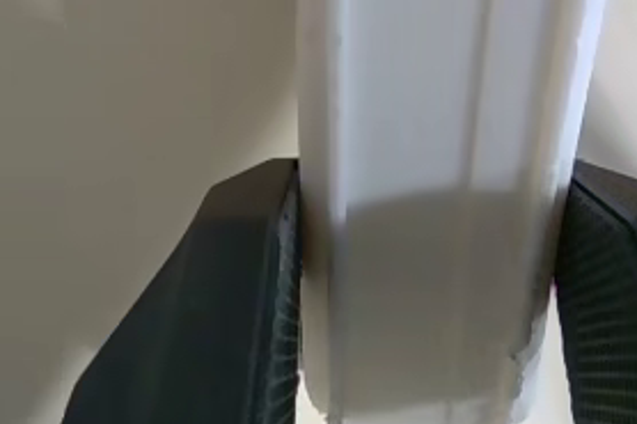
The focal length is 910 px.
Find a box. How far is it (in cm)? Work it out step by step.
Position in the image: (447, 30)
Edge pixels: (297, 30), (597, 44)
Size in pixels = sqrt((597 - 297)**2 + (44 - 30)**2) = 300 px
Physical size ~ 2.7 cm
Depth = focal length * physical size / size in pixels = 910 * 2.7 / 300 = 8.2 cm
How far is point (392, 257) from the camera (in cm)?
9.0
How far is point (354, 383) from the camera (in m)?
0.10
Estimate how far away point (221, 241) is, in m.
0.08
